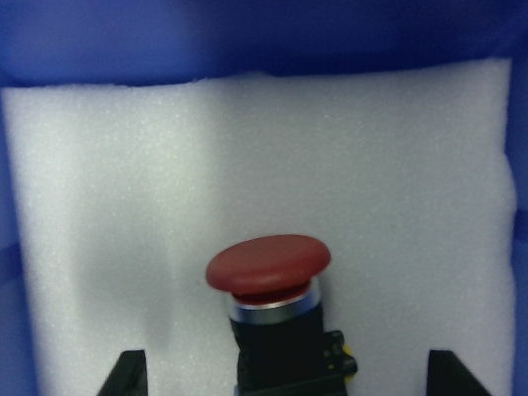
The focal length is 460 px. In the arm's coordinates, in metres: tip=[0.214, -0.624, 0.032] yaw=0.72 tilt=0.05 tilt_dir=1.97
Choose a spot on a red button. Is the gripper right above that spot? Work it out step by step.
Red button: pixel (265, 266)
Where the gripper would land: (291, 359)
Gap right in the picture ≈ -0.010 m
Gap up in the picture ≈ 0.038 m
Picture right, in the arm's axes = (cos(yaw), sin(yaw)) = (cos(0.72), sin(0.72)) = (0.752, 0.659)
Picture up, in the arm's axes = (-sin(yaw), cos(yaw)) = (-0.659, 0.752)
Move = gap right × picture right + gap up × picture up = -0.010 × (0.752, 0.659) + 0.038 × (-0.659, 0.752) = (-0.033, 0.022) m
New position = tip + move = (0.214, -0.624) + (-0.033, 0.022) = (0.181, -0.602) m
Distance to move = √((-0.033)² + 0.022²) = 0.040 m
Lined up (within 0.02 m)? 0.040 ≥ 0.02, so no
